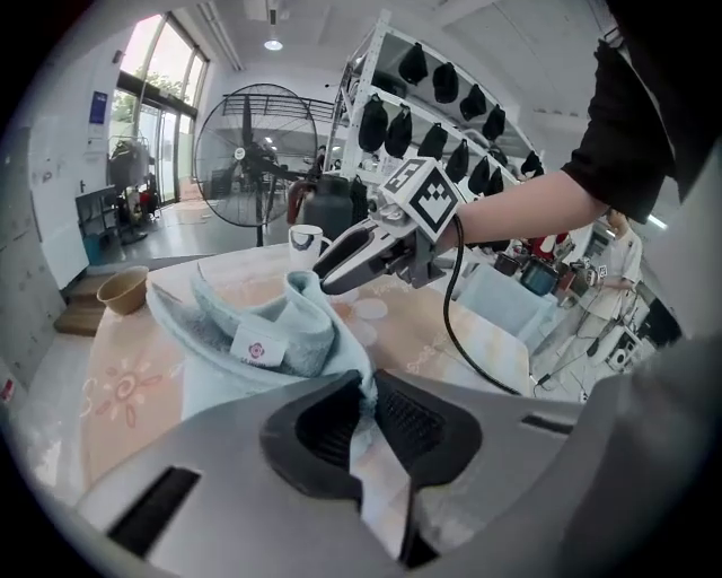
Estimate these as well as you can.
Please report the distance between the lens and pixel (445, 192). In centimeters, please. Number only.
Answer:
16
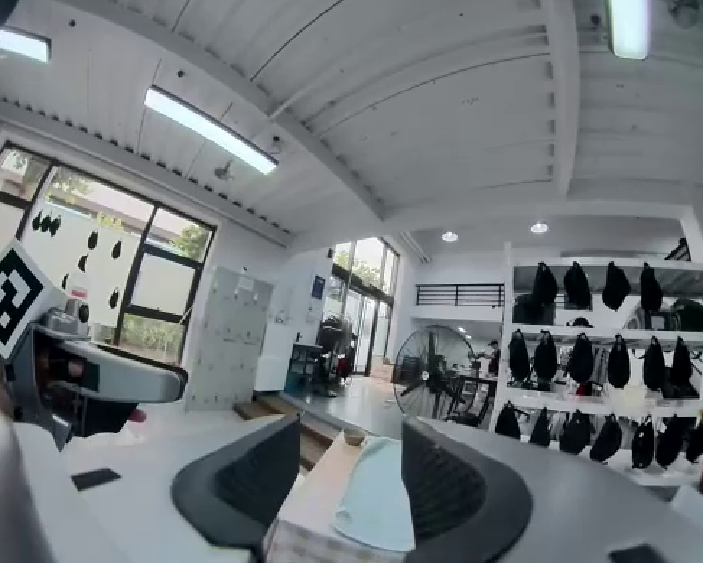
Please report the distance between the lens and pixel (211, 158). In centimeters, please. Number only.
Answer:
218
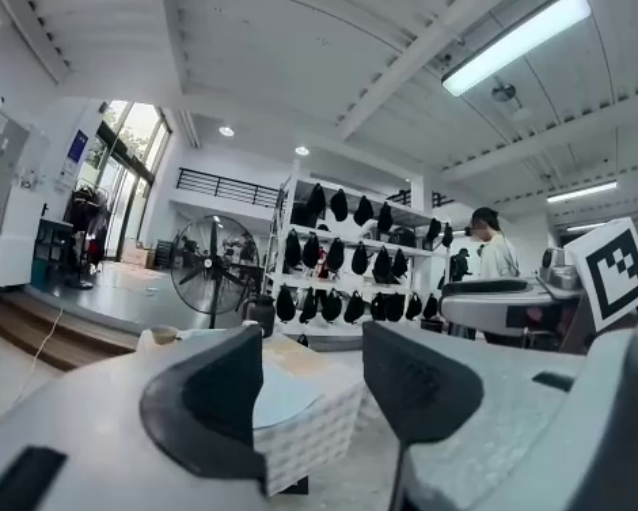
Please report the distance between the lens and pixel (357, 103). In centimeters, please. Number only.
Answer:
188
